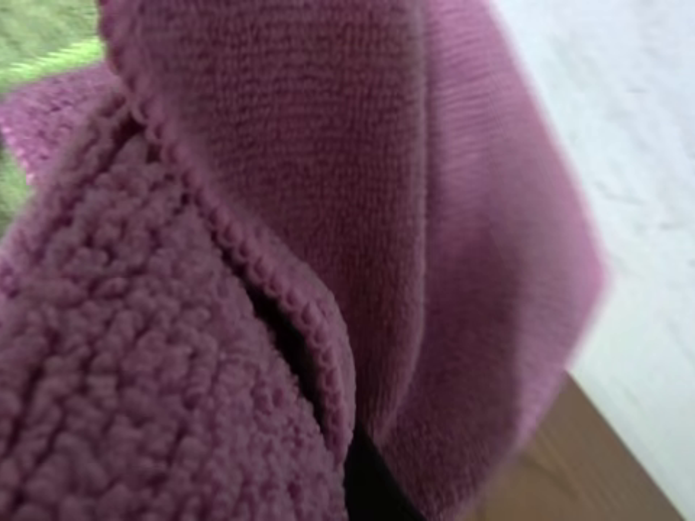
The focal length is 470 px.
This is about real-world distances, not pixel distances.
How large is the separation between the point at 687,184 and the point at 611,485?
23.8 centimetres

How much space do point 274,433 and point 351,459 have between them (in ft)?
0.044

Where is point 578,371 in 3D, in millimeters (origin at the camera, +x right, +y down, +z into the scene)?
(169, 82, 360)

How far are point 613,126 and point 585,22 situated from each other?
0.182ft

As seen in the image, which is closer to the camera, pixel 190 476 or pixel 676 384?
pixel 190 476

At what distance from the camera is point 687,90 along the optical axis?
222 millimetres

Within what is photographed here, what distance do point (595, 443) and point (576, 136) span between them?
235 millimetres

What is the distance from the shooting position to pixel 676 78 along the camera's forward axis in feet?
0.724

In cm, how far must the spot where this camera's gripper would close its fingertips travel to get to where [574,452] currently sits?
31.7

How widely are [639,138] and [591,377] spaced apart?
191mm

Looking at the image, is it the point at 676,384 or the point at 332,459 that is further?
the point at 676,384

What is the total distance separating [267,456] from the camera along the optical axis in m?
0.061

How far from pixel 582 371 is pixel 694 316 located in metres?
0.085

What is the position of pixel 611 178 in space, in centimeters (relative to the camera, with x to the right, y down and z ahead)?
(14.2, -4.4, 26.6)

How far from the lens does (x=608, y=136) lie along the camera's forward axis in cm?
25.1

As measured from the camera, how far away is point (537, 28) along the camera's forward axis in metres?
0.230

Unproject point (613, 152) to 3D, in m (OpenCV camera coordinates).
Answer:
(0.138, -0.056, 0.256)

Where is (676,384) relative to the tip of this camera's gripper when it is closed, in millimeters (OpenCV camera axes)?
(234, 51, 245)

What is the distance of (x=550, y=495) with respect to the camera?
0.320 metres

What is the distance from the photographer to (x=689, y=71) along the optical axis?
0.711ft

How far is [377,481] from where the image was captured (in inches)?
2.54

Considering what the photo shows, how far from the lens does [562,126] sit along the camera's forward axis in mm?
257

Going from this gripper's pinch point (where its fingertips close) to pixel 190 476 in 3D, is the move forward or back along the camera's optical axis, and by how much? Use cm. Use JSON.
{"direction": "back", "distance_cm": 4.2}
